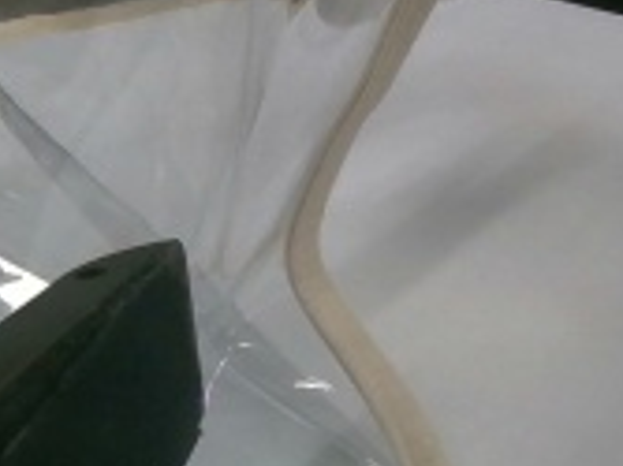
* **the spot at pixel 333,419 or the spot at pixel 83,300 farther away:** spot at pixel 333,419
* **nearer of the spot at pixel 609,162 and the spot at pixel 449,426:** spot at pixel 449,426
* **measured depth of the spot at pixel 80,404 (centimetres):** 7
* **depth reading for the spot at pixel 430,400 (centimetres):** 22
